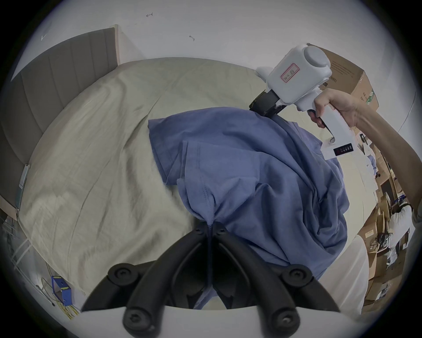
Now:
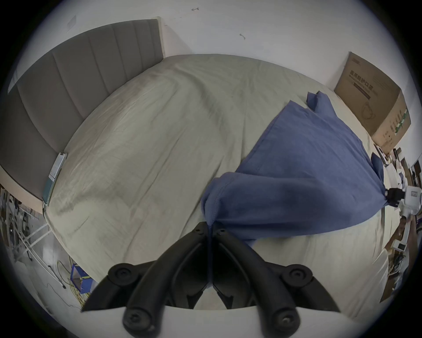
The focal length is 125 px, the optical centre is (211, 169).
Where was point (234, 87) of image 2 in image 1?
[156, 89]
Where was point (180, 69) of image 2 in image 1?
[121, 78]
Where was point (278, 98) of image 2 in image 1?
[199, 91]
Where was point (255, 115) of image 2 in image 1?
[159, 112]
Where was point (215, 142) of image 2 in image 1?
[112, 142]
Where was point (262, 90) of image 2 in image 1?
[184, 87]
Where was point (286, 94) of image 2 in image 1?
[212, 87]
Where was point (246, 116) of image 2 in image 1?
[150, 114]
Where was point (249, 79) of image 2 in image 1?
[178, 78]
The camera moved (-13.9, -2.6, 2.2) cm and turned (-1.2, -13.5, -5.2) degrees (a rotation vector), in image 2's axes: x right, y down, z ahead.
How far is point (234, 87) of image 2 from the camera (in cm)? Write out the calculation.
Match in image 1: (156, 89)
Lens distortion: too large to triangulate
Depth by eye ≈ 31.3 cm
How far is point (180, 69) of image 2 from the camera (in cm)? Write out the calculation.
Match in image 1: (121, 78)
Lens distortion: too large to triangulate
Depth by eye ≈ 41.4 cm
